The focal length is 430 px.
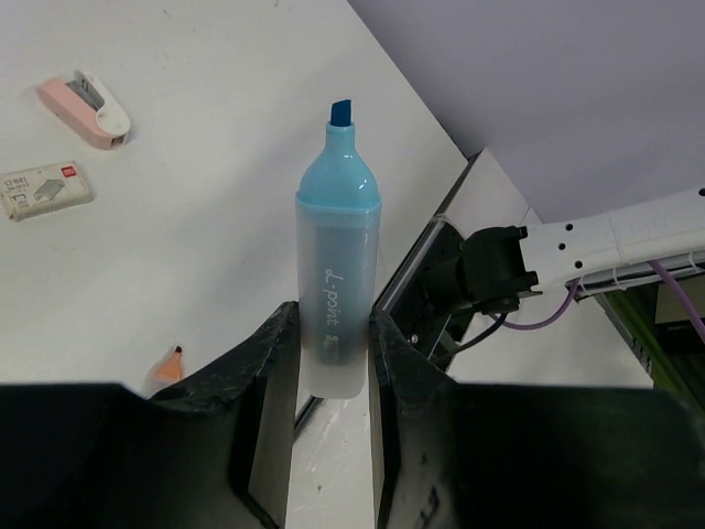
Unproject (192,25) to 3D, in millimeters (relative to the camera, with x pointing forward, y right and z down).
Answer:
(448, -168, -254)

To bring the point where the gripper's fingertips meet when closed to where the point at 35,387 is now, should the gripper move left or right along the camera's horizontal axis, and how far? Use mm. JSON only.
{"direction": "left", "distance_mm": 19}

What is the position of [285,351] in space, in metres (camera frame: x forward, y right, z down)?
(0.107, -0.016, 0.020)

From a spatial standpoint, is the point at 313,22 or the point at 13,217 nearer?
the point at 13,217

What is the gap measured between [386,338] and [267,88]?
17.65 inches

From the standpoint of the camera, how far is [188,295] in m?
0.38

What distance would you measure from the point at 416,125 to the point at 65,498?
0.65m

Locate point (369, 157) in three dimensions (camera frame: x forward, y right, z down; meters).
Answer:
(0.556, 0.022, -0.143)

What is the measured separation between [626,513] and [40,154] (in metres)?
0.42

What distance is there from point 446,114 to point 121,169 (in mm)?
512

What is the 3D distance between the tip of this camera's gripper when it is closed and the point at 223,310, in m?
0.27

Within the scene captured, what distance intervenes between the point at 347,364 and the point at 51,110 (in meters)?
0.36

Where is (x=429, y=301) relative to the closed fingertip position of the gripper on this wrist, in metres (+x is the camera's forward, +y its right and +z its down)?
(0.381, 0.100, 0.024)

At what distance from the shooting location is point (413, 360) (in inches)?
3.74

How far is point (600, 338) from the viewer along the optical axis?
793 mm

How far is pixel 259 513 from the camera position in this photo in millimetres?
82

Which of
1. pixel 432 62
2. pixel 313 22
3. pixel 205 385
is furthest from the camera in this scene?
pixel 432 62

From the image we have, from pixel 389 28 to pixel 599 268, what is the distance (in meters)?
0.48

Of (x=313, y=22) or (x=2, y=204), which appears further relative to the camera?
(x=313, y=22)

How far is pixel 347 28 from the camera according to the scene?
0.60 meters

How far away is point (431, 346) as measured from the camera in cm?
51.9

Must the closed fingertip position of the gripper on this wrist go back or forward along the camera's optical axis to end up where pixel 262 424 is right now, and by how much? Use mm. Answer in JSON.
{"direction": "back", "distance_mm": 67}

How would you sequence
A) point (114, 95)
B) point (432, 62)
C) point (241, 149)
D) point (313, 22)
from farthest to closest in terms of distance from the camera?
1. point (432, 62)
2. point (313, 22)
3. point (241, 149)
4. point (114, 95)

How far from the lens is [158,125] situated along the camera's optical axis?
400 millimetres

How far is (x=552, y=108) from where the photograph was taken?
0.62 m

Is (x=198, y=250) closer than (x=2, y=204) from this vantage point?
No

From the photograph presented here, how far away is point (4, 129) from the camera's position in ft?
1.08
